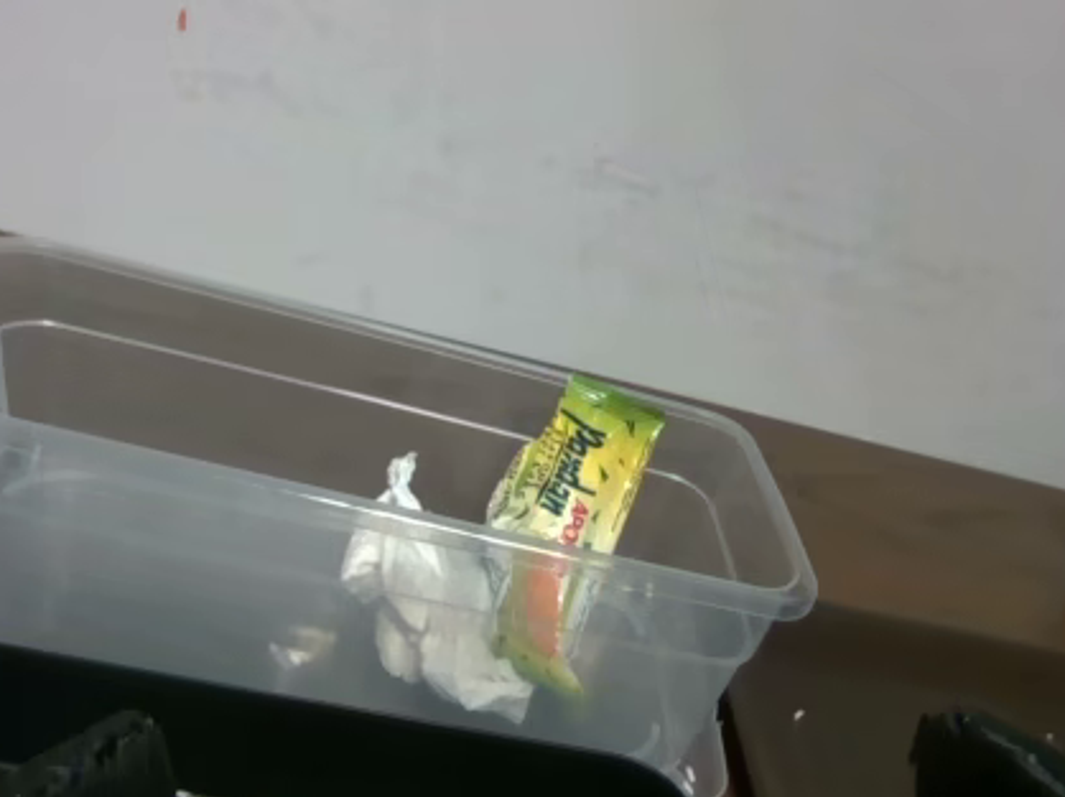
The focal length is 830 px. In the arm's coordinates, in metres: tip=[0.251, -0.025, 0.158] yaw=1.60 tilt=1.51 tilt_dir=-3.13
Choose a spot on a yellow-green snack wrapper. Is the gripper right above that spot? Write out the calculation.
Yellow-green snack wrapper: pixel (564, 497)
Spot straight below the gripper: below the image
Offset right in the image: about 0.041 m
Offset up in the image: about 0.226 m
Image right, in the arm's axes = (cos(yaw), sin(yaw)) = (cos(1.60), sin(1.60)) = (-0.029, 1.000)
Image up, in the arm's axes = (-sin(yaw), cos(yaw)) = (-1.000, -0.029)
Move = offset right * image right + offset up * image up = 0.041 * (-0.029, 1.000) + 0.226 * (-1.000, -0.029) = (-0.227, 0.034) m
New position = tip + move = (0.251, -0.025) + (-0.227, 0.034) = (0.024, 0.009) m
Length of the move = sqrt((-0.227)^2 + 0.034^2) = 0.230 m
Lined up (within 0.02 m)? 0.230 >= 0.02, so no
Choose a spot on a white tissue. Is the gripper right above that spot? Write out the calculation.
White tissue: pixel (416, 581)
Spot straight below the gripper: below the image
Offset right in the image: about -0.012 m
Offset up in the image: about 0.131 m
Image right, in the arm's axes = (cos(yaw), sin(yaw)) = (cos(1.60), sin(1.60)) = (-0.029, 1.000)
Image up, in the arm's axes = (-sin(yaw), cos(yaw)) = (-1.000, -0.029)
Move = offset right * image right + offset up * image up = -0.012 * (-0.029, 1.000) + 0.131 * (-1.000, -0.029) = (-0.131, -0.016) m
New position = tip + move = (0.251, -0.025) + (-0.131, -0.016) = (0.120, -0.041) m
Length of the move = sqrt((-0.131)^2 + (-0.016)^2) = 0.132 m
Lined up (within 0.02 m)? 0.132 >= 0.02, so no
